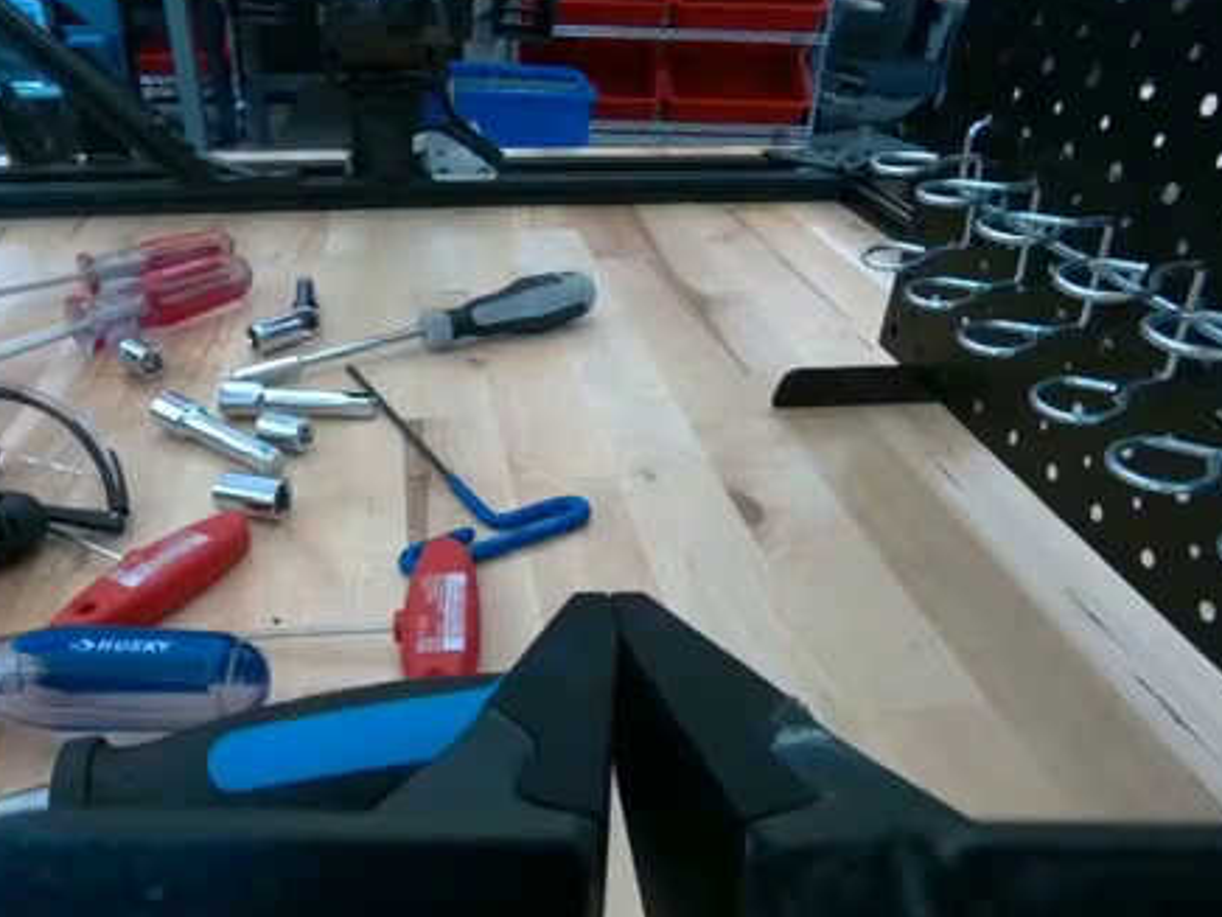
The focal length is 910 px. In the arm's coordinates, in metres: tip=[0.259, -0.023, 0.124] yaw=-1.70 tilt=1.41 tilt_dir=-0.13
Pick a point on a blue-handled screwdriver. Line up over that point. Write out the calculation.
Blue-handled screwdriver: at (298, 744)
Where the gripper would land: below the image
Error right in the image ≈ -0.068 m
Error up in the image ≈ 0.073 m
Image right, in the arm's axes = (cos(yaw), sin(yaw)) = (cos(-1.70), sin(-1.70)) = (-0.129, -0.992)
Image up, in the arm's axes = (-sin(yaw), cos(yaw)) = (0.992, -0.129)
Move = error right * image right + error up * image up = -0.068 * (-0.129, -0.992) + 0.073 * (0.992, -0.129) = (0.081, 0.058) m
New position = tip + move = (0.259, -0.023) + (0.081, 0.058) = (0.340, 0.035) m
Length of the move = sqrt(0.081^2 + 0.058^2) = 0.100 m
Lined up before moving (within 0.02 m)? 0.100 >= 0.02, so no
